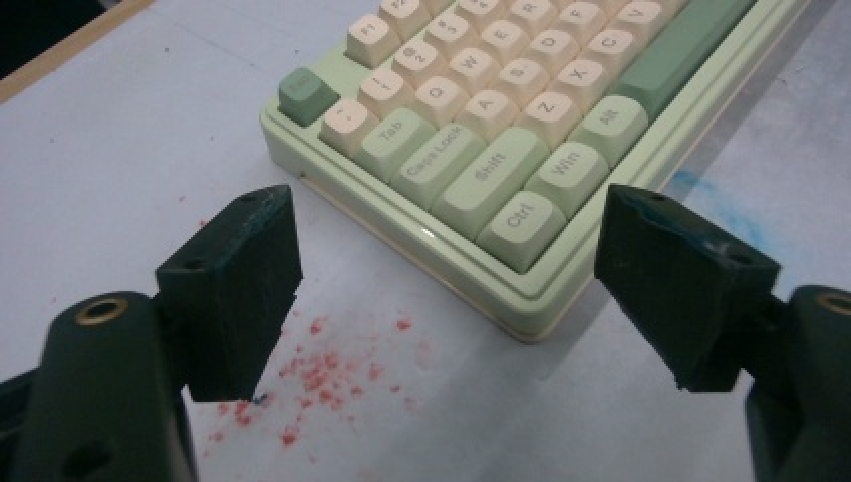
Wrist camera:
**What displacement of the keyboard at (464,125), in camera-frame left/right, up/down and forward/back, would make it coincide with the green key at (308,97)? Answer in centimetres.**
left: 5.8, up: 1.4 and forward: 1.3

**In the frame, is the green key at (308,97) to the right or to the left of the Ctrl key at (526,225)?**
left

**Is the Ctrl key at (526,225) under 4.6 cm across?**
Yep

**For reaching the Ctrl key at (526,225), does the keyboard at (464,125) go up or down in the picture?**
down

